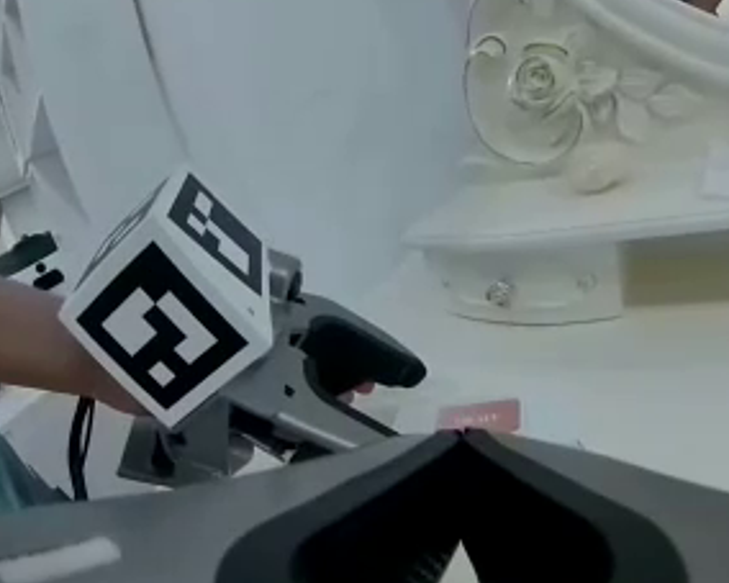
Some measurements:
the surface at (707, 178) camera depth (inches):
7.7
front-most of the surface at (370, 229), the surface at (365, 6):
surface at (365, 6)
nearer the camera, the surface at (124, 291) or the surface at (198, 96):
surface at (124, 291)
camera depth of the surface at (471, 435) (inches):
4.1
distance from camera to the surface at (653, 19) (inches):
7.7
